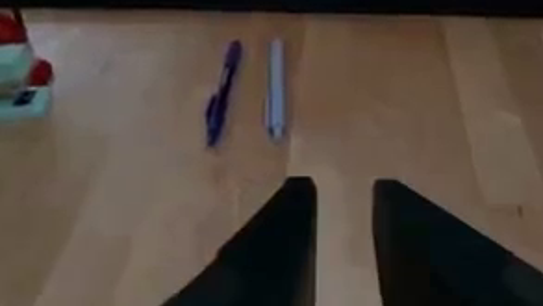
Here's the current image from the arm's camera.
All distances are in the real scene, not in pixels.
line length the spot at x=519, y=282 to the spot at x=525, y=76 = 471 millimetres.
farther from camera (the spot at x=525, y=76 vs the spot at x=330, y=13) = The spot at x=330, y=13.
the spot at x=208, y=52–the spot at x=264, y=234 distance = 477 millimetres.
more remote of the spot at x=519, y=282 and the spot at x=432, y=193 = The spot at x=432, y=193.
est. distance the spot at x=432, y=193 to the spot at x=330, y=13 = 257 millimetres.
